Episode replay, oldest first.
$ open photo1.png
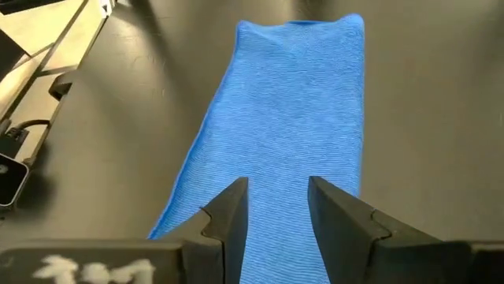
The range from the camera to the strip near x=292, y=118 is 22.2 cm.
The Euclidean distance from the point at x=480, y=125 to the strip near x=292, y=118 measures 14.1 cm.
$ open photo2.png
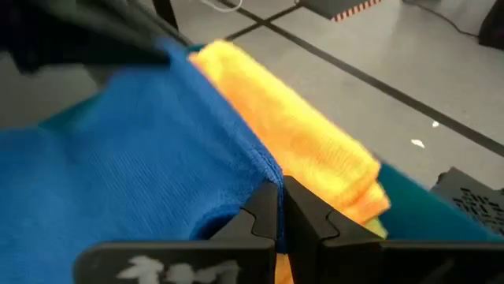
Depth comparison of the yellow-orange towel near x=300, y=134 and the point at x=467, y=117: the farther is the point at x=467, y=117.
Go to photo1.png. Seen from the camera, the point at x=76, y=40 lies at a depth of 38.9 cm.
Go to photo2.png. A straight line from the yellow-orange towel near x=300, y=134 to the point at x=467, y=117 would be 169.3 cm long.
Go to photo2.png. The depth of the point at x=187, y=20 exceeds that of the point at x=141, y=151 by 198.5 cm.
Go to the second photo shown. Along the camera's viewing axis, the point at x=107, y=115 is 15.0 cm out.
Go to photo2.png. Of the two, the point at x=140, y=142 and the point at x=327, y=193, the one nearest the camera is the point at x=327, y=193.
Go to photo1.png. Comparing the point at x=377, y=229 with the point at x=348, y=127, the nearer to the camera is the point at x=377, y=229.
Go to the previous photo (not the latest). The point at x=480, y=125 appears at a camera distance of 18.9 cm.
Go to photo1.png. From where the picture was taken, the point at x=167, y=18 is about 36.5 cm away.
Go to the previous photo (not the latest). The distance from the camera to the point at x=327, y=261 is 8.5 cm.
